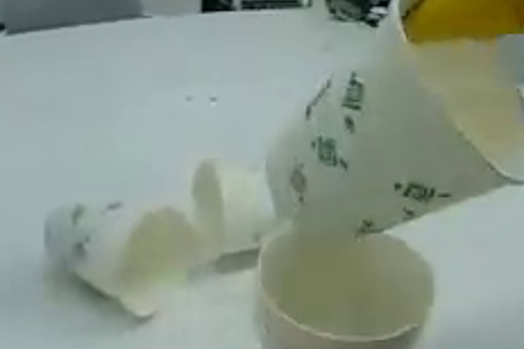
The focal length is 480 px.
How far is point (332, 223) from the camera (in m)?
0.17
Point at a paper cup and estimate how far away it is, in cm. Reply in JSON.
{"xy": [132, 252], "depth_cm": 28.0}
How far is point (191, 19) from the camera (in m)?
1.12
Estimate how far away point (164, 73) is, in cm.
73.8
